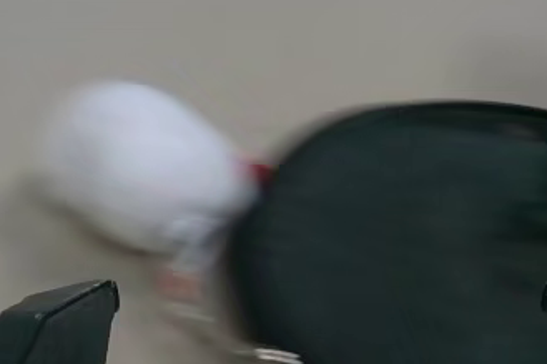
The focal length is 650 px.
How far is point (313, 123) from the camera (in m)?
0.27
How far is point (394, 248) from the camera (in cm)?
21.0
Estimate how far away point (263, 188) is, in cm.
22.4
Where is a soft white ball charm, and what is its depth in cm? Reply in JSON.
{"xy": [133, 160], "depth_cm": 20.1}
